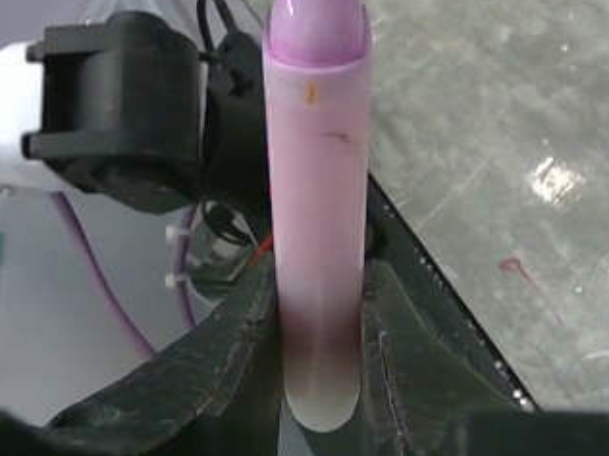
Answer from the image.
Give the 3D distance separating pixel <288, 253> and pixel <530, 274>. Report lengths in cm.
24.6 centimetres
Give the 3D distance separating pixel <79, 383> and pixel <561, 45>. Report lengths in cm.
43.4 centimetres
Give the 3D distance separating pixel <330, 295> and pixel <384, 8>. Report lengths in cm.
33.5 centimetres
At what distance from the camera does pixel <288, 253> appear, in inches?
4.6 inches
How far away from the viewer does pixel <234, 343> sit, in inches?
4.0 inches
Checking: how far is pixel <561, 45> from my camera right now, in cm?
34.0 centimetres
